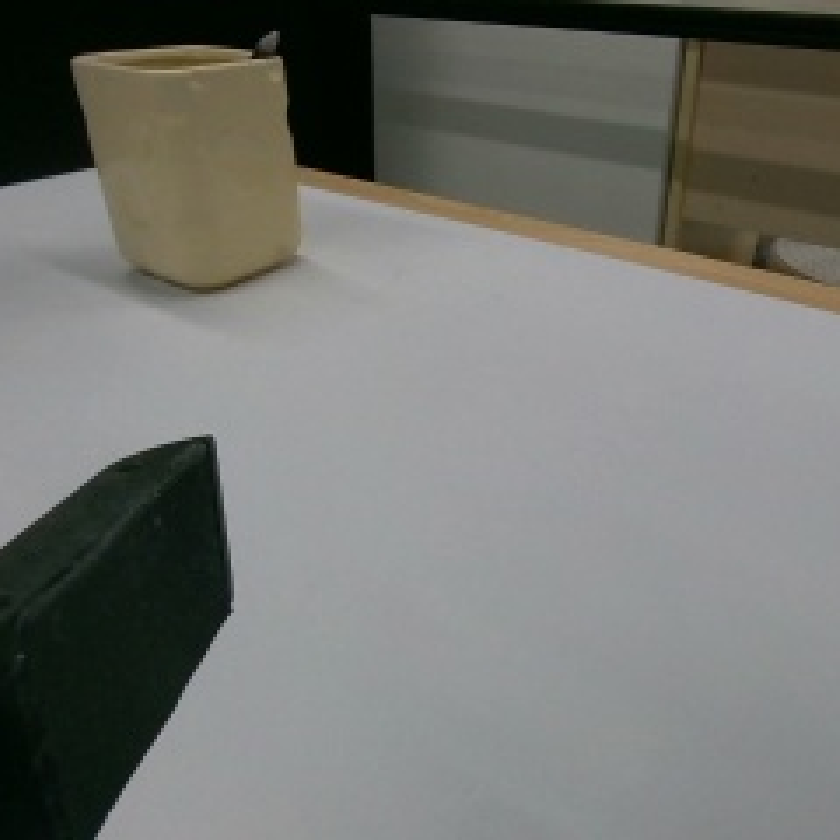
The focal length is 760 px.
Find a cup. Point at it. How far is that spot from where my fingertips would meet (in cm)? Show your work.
Where the fingertips would meet: pixel (562, 463), depth ≈ 11.2 cm
Cup: pixel (180, 103), depth ≈ 35.2 cm
Ahead = object depth - fingertip depth = 35.2 - 11.2 = 24.0 cm
Right of the fingertips ≈ -15.9 cm
Down from the fingertips ≈ -15.4 cm
Straight-line distance = √(ahead² + right² + down²) = √(24.0² + (-15.9)² + (-15.4)²) = 32.6 cm
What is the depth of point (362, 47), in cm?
136.4
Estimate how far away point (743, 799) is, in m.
0.166
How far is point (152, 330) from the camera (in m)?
0.366
